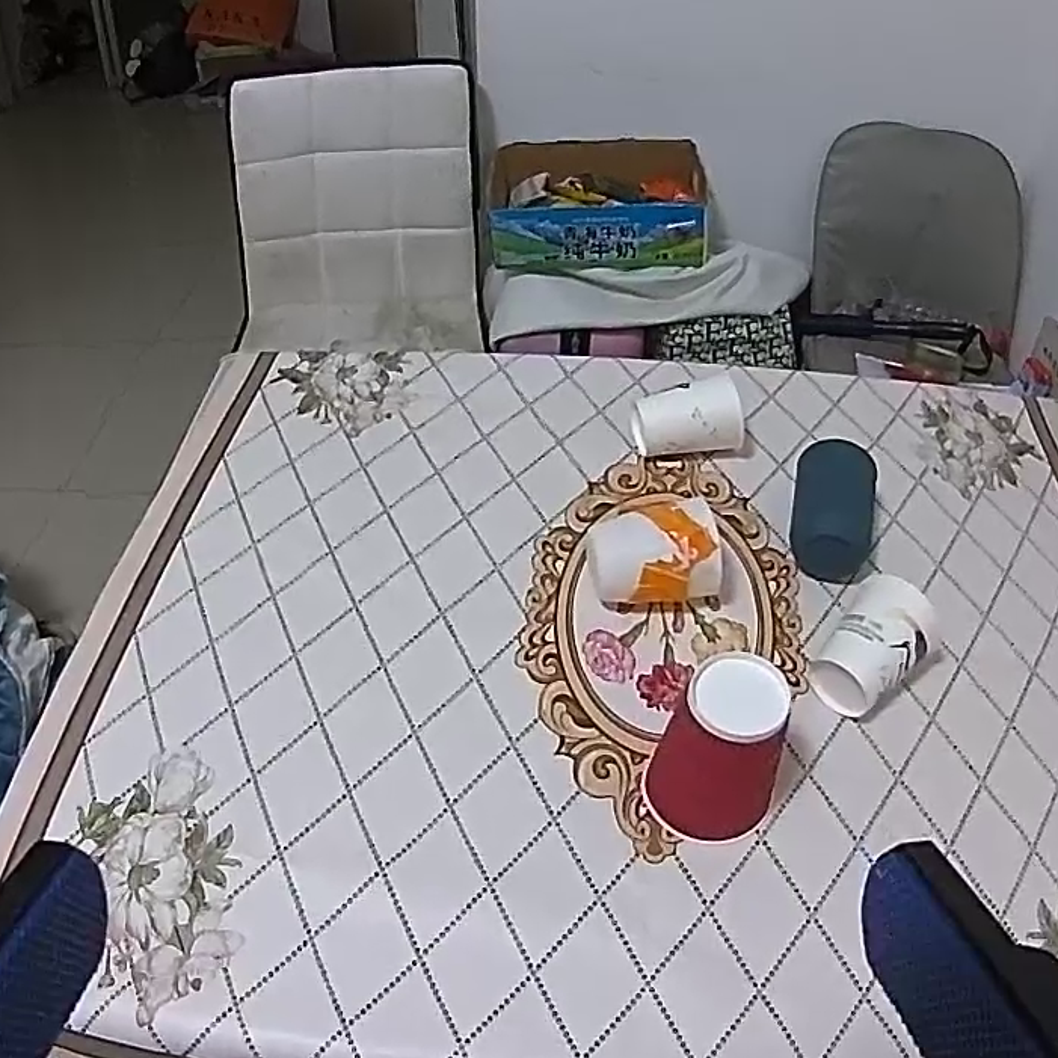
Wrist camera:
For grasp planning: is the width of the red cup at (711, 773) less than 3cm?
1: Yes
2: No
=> 2: No
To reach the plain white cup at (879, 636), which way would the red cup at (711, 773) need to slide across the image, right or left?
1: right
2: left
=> 1: right
